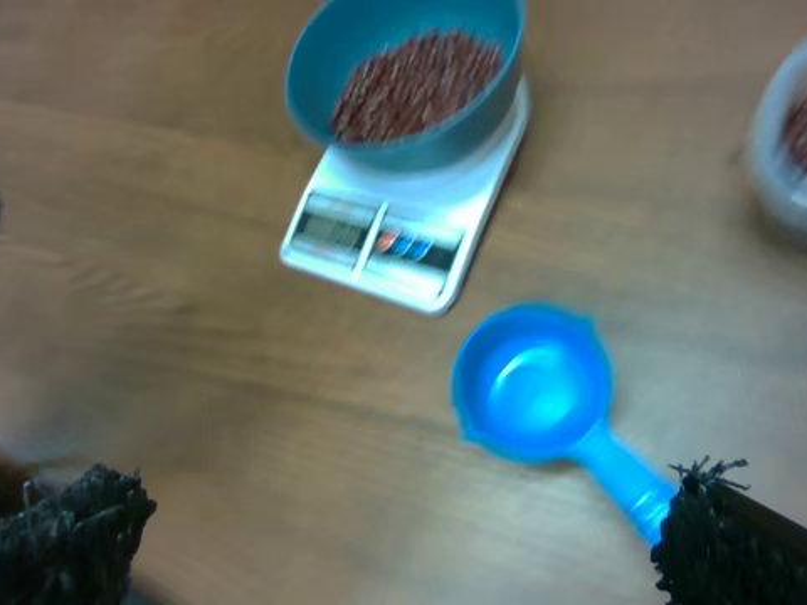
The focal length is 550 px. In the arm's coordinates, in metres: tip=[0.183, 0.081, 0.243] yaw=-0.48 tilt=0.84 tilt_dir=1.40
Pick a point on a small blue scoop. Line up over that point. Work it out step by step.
Small blue scoop: pixel (533, 378)
Going straight down, the gripper lands at: (552, 506)
Error right in the image ≈ -0.005 m
Error up in the image ≈ 0.074 m
Image right, in the arm's axes = (cos(yaw), sin(yaw)) = (cos(-0.48), sin(-0.48)) = (0.887, -0.462)
Image up, in the arm's axes = (-sin(yaw), cos(yaw)) = (0.462, 0.887)
Move = error right * image right + error up * image up = -0.005 * (0.887, -0.462) + 0.074 * (0.462, 0.887) = (0.030, 0.068) m
Goal = tip + move = (0.183, 0.081) + (0.030, 0.068) = (0.213, 0.149) m
Distance to move = sqrt(0.030^2 + 0.068^2) = 0.074 m
Lined up to begin with (within 0.02 m)? 0.074 >= 0.02, so no
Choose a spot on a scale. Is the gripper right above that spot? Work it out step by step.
Scale: pixel (387, 226)
Going straight down, the gripper lands at: (552, 506)
Error right in the image ≈ -0.103 m
Error up in the image ≈ 0.197 m
Image right, in the arm's axes = (cos(yaw), sin(yaw)) = (cos(-0.48), sin(-0.48)) = (0.887, -0.462)
Image up, in the arm's axes = (-sin(yaw), cos(yaw)) = (0.462, 0.887)
Move = error right * image right + error up * image up = -0.103 * (0.887, -0.462) + 0.197 * (0.462, 0.887) = (0.000, 0.222) m
Goal = tip + move = (0.183, 0.081) + (0.000, 0.222) = (0.183, 0.303) m
Distance to move = sqrt(0.000^2 + 0.222^2) = 0.222 m
Lined up (within 0.02 m)? 0.222 >= 0.02, so no
